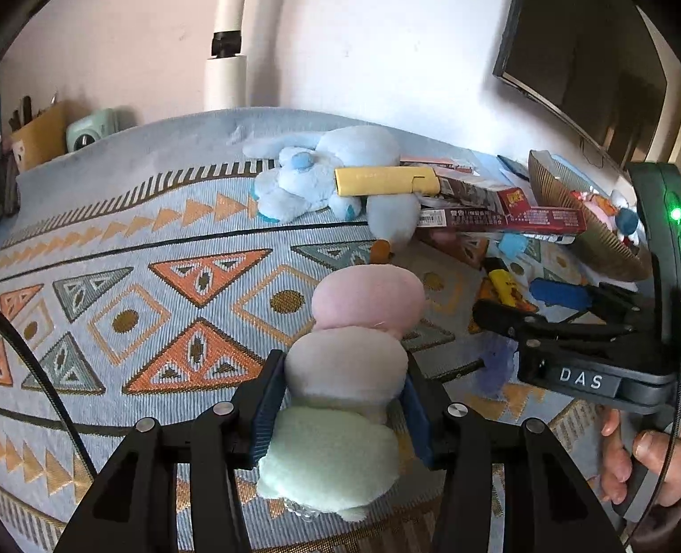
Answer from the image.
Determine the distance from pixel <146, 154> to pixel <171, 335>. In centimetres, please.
22.1 cm
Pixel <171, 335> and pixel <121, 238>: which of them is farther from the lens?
pixel <121, 238>
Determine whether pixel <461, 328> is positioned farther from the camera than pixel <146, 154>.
no
